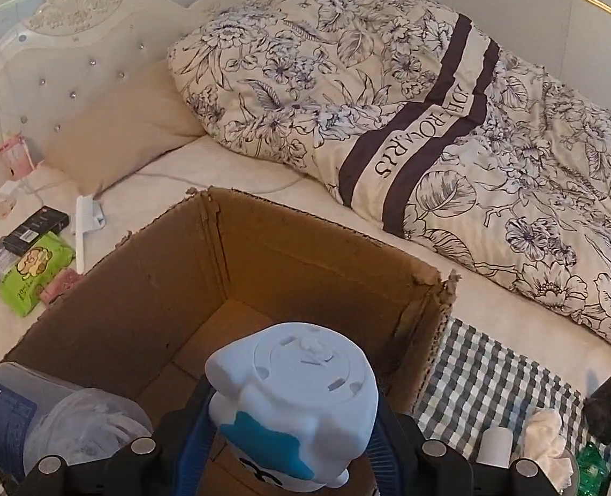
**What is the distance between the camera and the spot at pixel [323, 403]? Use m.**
The spot at pixel [323, 403] sits about 0.077 meters away.

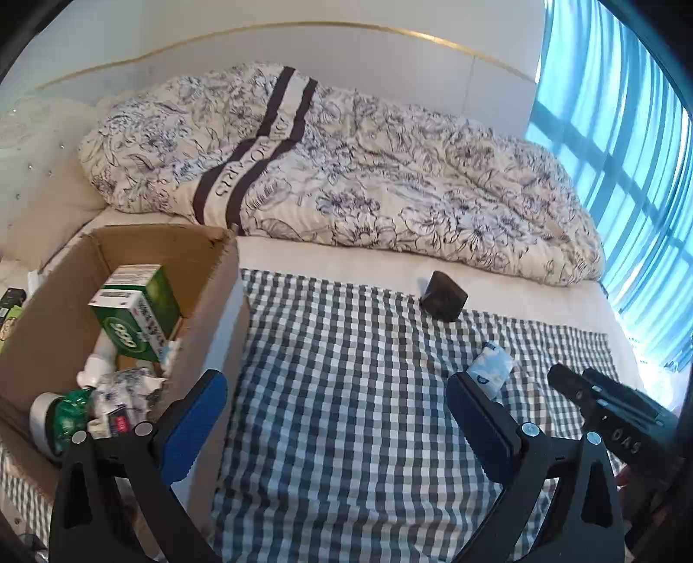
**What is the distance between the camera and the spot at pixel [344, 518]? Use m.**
The spot at pixel [344, 518] sits about 0.179 meters away.

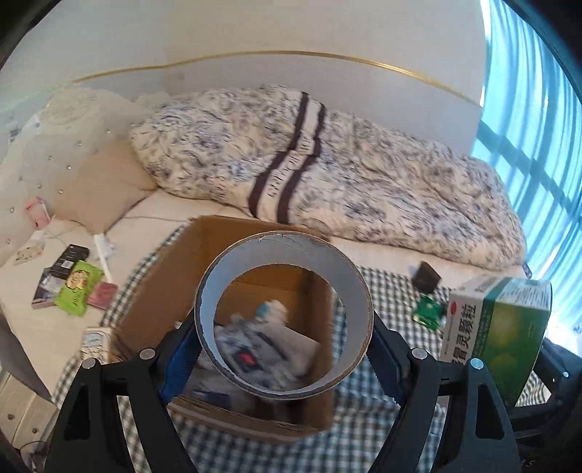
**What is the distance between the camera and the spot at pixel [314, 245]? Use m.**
The spot at pixel [314, 245] sits about 0.112 meters away.

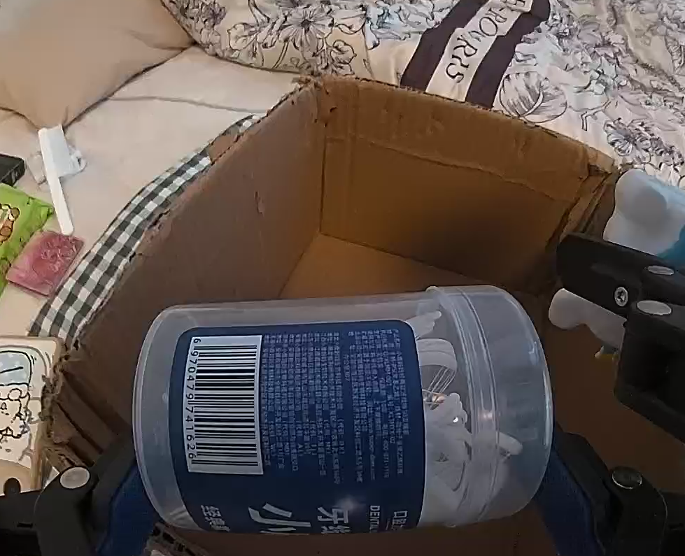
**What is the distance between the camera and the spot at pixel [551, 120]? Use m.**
The spot at pixel [551, 120] sits about 0.442 meters away.

